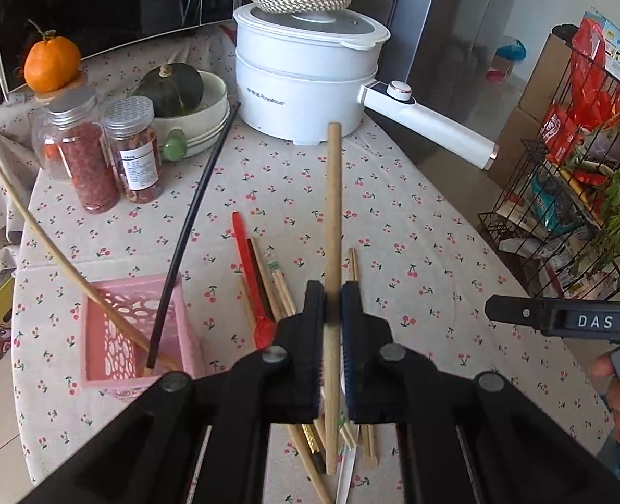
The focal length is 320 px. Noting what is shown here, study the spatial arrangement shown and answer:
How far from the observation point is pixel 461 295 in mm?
341

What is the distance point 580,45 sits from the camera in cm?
25.8

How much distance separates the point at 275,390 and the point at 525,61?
2.83 m

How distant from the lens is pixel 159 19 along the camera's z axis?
1.300 ft

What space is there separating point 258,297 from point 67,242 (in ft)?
0.80

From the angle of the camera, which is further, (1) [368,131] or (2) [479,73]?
(2) [479,73]

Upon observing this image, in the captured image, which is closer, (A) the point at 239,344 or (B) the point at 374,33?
(A) the point at 239,344

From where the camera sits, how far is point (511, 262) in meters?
0.51

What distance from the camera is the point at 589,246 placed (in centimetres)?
32.4

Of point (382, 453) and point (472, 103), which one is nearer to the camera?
point (382, 453)

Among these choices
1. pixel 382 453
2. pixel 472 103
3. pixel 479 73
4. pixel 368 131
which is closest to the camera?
pixel 382 453

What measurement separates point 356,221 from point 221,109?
0.777 ft

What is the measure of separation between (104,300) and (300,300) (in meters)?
0.19

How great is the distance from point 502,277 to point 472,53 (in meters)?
0.77

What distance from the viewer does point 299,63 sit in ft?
1.14

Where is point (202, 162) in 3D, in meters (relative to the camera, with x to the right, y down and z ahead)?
(-0.150, -0.120, 0.414)

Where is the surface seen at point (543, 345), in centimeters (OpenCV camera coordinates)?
(27.4, 12.4, 29.9)

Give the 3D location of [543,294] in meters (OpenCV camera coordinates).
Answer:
(0.387, 0.085, 0.431)

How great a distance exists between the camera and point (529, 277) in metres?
0.47

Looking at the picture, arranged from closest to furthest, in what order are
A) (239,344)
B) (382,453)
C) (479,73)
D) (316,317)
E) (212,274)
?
1. (316,317)
2. (382,453)
3. (239,344)
4. (212,274)
5. (479,73)

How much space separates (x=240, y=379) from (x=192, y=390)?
13 millimetres

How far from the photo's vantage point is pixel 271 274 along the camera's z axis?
1.084 feet

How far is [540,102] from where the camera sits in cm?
76.3
